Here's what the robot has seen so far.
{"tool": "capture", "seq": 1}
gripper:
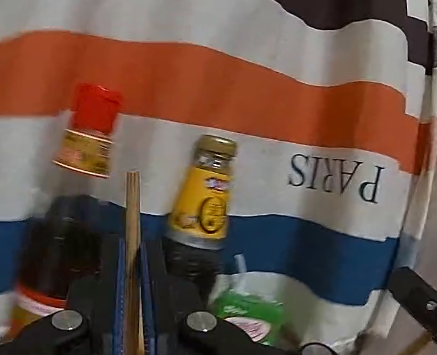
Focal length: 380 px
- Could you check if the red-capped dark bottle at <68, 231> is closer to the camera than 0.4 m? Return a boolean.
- true
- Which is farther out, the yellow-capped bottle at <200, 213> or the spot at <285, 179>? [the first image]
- the spot at <285, 179>
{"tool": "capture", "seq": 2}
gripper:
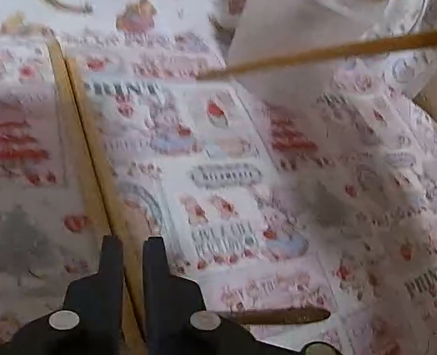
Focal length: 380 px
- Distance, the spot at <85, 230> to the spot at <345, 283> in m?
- 0.14 m
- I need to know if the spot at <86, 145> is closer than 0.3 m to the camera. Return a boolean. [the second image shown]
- true
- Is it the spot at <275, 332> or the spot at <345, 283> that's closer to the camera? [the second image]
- the spot at <275, 332>
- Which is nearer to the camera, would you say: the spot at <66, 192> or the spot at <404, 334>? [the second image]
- the spot at <66, 192>
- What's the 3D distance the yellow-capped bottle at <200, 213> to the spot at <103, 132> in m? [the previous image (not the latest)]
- 0.10 m
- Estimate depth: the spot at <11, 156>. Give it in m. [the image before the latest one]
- 0.24 m
